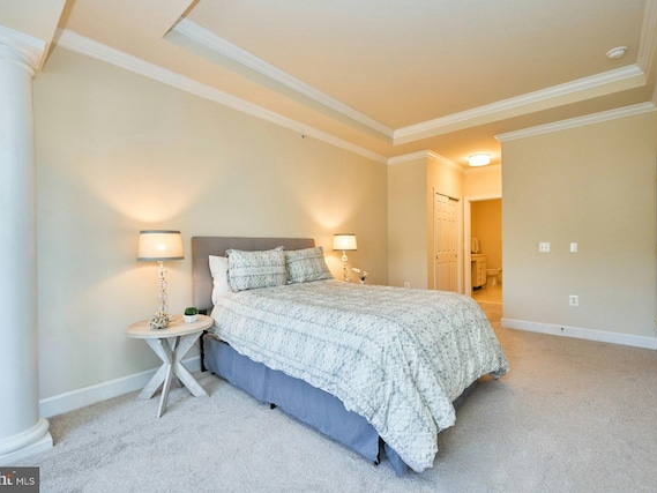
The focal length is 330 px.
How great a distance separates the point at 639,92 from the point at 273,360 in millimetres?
4201

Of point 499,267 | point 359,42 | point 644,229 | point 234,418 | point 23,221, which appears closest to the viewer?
point 23,221

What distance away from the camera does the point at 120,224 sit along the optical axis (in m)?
2.57

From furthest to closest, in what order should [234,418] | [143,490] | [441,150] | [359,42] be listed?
[441,150] → [359,42] → [234,418] → [143,490]

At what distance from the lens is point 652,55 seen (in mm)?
2644

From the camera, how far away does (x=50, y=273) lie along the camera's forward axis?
7.36 feet

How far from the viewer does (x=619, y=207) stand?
12.2ft

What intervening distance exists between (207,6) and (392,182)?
3878 millimetres

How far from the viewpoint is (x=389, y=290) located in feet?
9.53

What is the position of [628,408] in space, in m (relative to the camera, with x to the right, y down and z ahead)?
(2.05, 1.10, 2.26)

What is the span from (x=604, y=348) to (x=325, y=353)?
3441 mm

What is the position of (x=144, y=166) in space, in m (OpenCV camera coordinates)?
(-1.49, -0.65, 2.70)

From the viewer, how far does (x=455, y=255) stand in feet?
20.1

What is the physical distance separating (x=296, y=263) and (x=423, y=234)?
2.57m

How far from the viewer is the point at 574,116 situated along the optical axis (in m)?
3.78

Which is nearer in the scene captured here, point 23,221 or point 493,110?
point 23,221

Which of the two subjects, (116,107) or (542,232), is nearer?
(116,107)

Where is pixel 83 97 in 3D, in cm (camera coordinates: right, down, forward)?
(-177, -108, 240)

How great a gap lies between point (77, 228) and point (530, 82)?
4239 mm

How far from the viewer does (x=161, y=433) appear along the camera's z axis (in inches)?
78.8

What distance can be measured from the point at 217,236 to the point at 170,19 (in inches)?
67.8

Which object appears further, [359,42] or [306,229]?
[306,229]

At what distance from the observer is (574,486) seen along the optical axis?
1.53m
